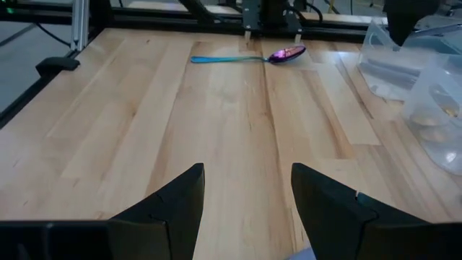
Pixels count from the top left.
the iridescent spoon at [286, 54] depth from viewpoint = 416 mm
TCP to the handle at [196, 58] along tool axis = 344 mm
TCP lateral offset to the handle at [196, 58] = Left 70 mm
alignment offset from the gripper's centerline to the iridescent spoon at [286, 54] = Right 90 mm, then up 37 mm
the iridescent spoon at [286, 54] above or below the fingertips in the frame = Above
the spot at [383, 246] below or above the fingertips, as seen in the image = Below
